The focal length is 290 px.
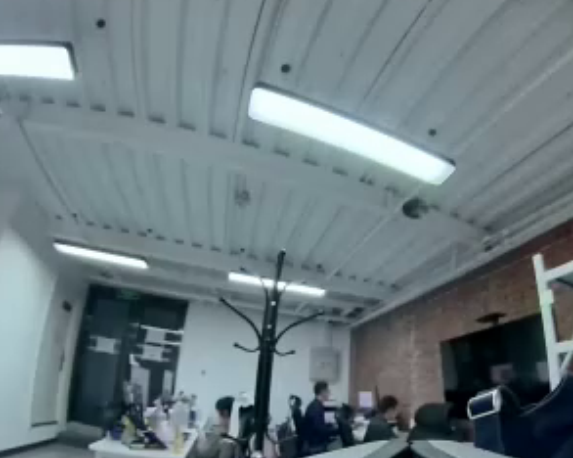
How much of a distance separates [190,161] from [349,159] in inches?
54.25

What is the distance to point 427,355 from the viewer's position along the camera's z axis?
2.997 meters

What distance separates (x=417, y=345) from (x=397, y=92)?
9.611 feet

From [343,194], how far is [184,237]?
244.2cm

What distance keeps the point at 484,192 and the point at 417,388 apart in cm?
245.5

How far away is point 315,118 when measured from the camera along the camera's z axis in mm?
1618

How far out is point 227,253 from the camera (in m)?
4.260

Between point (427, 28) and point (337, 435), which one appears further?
point (337, 435)

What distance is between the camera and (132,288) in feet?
16.625

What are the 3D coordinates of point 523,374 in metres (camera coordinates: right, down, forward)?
(1.512, 0.937, 1.348)

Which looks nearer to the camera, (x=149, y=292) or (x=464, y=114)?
(x=464, y=114)

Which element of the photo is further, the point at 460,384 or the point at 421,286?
the point at 421,286

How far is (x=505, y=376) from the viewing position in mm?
1484

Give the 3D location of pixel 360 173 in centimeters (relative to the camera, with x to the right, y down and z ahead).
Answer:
(59.8, -48.3, 248.1)

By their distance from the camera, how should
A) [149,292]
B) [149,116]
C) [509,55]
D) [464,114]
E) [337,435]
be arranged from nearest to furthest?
[509,55] < [464,114] < [149,116] < [337,435] < [149,292]

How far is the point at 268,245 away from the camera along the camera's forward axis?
12.833 ft

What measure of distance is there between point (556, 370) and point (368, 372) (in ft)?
12.157

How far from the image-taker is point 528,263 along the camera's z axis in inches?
77.85

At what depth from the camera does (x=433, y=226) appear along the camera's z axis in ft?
8.365

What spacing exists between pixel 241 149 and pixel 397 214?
1408 millimetres

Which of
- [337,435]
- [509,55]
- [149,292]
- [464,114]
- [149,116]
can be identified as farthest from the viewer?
[149,292]

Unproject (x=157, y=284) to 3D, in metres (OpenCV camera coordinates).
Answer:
(-2.171, 0.843, 5.071)

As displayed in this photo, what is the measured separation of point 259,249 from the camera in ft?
13.282
